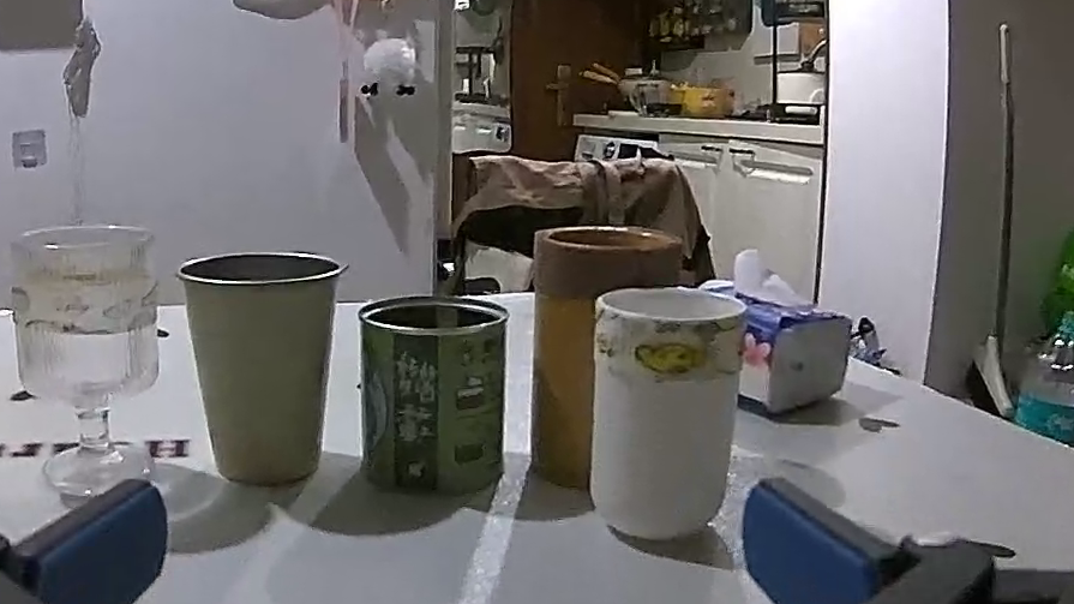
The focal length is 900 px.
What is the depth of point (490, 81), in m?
3.535
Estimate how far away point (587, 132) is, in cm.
340.2
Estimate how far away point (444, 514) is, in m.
0.392
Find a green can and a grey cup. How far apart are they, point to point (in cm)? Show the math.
Green can: pixel (432, 356), depth ≈ 39.9 cm
Grey cup: pixel (265, 306), depth ≈ 39.4 cm
Difference in the image plane ≈ 7.8 cm
Depth difference = 39.9 − 39.4 = 0.5 cm
Distance = √(difference in the image plane² + depth difference²) = √(7.8² + 0.5²) = 7.8 cm
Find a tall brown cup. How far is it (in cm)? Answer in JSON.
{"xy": [579, 263], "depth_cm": 39.9}
